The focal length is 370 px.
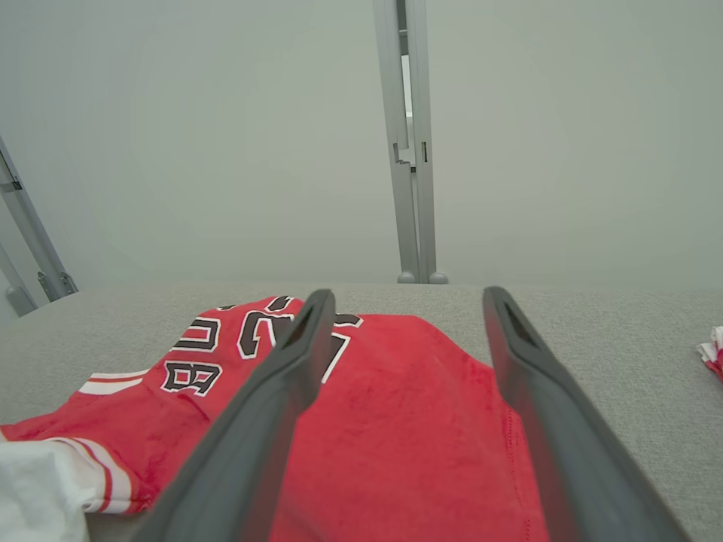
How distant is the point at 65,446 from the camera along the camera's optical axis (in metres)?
0.252

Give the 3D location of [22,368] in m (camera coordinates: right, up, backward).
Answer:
(-0.358, -0.103, -0.410)

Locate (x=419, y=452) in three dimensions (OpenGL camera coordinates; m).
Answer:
(0.032, -0.100, -0.202)

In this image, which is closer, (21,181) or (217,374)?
(217,374)

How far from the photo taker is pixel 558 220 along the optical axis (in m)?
0.646

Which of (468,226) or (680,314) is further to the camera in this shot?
(468,226)

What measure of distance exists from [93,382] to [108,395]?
32mm

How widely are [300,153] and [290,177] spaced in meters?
0.055

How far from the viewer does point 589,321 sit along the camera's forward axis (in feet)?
1.127

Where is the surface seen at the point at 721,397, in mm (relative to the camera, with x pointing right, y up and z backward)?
(258, -92, -238)

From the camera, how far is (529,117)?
59.2 cm

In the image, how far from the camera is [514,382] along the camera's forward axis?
0.080 metres

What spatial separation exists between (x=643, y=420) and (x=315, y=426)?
0.718ft

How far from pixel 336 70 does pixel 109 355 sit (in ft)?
1.812

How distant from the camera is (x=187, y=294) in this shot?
20.69 inches

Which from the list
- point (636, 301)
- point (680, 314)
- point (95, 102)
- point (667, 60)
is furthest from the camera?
point (95, 102)

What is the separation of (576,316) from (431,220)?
406 millimetres

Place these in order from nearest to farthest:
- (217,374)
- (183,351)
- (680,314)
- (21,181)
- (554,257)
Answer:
1. (217,374)
2. (183,351)
3. (680,314)
4. (554,257)
5. (21,181)

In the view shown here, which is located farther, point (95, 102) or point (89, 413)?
point (95, 102)

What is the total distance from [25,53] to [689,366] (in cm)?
126.6

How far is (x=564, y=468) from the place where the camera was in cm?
5.9

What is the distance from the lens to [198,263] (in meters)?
0.946

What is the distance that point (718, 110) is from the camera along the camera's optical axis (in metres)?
0.503
